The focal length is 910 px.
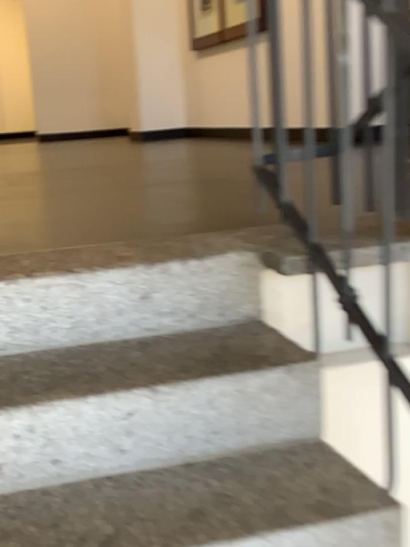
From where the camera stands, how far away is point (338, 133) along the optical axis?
180 cm

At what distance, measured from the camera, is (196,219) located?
245 cm

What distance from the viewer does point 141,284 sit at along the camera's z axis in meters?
1.87

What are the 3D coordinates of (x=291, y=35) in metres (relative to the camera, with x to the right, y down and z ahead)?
(0.18, -0.49, 1.88)

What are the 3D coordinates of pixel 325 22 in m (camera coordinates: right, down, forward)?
(0.25, -0.51, 1.88)

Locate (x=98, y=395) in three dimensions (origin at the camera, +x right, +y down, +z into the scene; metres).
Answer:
(-0.18, 0.21, 1.56)

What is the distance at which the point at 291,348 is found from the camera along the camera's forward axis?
1.80m

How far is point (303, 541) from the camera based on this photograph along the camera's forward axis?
138cm

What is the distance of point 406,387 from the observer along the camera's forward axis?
146 centimetres

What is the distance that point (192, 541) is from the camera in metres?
1.36

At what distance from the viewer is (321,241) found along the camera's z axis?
6.02 feet

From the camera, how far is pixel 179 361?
5.63ft

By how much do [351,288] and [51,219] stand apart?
3.28 ft
